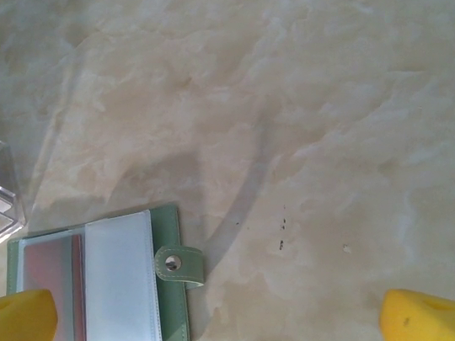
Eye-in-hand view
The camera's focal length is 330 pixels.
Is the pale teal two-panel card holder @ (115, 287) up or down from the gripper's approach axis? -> Down
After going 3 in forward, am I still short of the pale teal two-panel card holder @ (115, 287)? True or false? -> True
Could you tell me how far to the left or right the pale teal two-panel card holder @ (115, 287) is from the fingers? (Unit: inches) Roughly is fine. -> Left by 3 in
